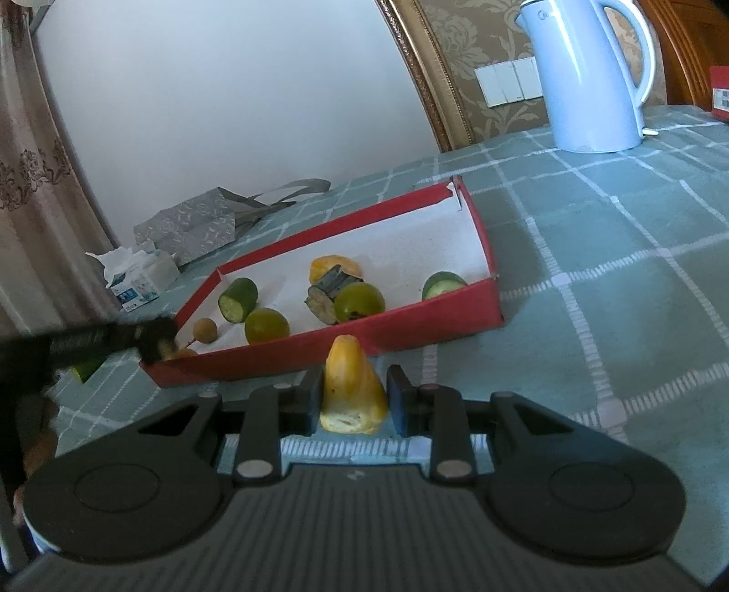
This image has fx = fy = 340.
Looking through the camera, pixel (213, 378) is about 24.8 centimeters away.
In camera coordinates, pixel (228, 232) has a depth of 63.3 centimeters.
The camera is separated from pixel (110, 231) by 110.8 centimeters.
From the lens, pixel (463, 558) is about 3.5 centimeters away.
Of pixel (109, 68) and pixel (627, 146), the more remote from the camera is pixel (109, 68).
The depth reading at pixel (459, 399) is 8.6 centimeters.
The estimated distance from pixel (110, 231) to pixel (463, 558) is 149.7 centimeters.
